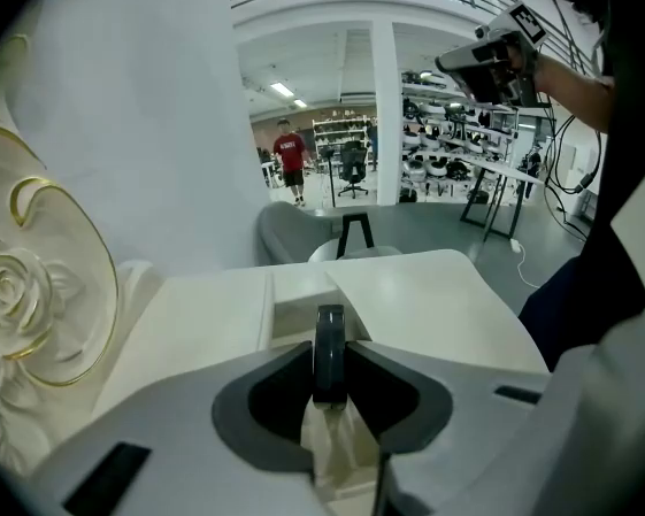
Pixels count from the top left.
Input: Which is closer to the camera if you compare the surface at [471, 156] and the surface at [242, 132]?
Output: The surface at [242, 132].
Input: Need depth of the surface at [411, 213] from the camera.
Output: 7.0 feet.
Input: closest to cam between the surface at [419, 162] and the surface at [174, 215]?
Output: The surface at [174, 215].
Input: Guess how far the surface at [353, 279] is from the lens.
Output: 0.8 feet.
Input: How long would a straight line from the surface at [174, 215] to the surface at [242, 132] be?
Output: 1.0 feet.
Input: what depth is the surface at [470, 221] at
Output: 5.8 feet.
